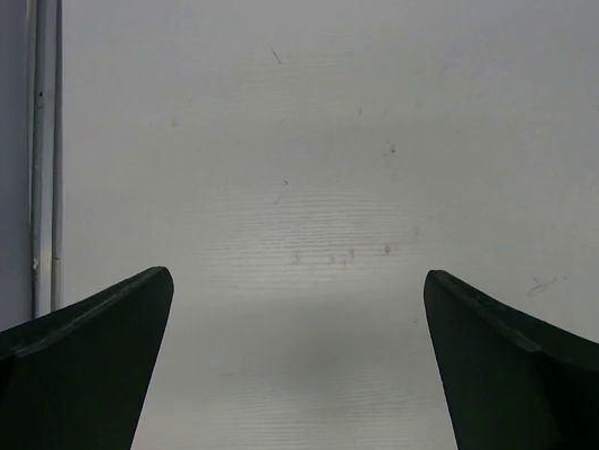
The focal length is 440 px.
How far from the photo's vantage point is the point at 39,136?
0.411 metres

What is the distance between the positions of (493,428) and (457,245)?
28.3 cm

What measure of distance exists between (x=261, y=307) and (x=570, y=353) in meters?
0.304

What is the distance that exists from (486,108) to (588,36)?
0.116 meters

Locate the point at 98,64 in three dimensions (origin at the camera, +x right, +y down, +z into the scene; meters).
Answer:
(-0.181, -0.144, 0.399)

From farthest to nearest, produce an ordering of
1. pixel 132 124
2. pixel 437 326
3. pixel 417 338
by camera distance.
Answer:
1. pixel 132 124
2. pixel 417 338
3. pixel 437 326

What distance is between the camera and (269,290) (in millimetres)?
366

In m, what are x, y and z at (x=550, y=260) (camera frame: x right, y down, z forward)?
(0.208, 0.029, 0.355)

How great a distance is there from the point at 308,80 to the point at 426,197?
14.4 centimetres

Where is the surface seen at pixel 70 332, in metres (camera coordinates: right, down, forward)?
(-0.047, 0.022, 0.091)

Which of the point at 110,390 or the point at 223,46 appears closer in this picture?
the point at 110,390

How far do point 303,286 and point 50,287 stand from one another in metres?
0.218

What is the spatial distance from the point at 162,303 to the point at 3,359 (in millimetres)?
73

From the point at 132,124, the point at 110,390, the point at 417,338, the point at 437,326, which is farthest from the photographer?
the point at 132,124

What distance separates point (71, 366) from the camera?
9.1 cm

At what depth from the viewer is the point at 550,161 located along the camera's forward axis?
36.5cm

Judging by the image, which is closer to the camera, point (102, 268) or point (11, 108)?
point (102, 268)

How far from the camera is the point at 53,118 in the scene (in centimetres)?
40.0

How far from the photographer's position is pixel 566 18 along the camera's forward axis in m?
0.381

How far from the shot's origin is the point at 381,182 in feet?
1.218

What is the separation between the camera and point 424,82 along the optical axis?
14.94 inches

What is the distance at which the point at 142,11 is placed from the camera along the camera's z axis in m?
0.403
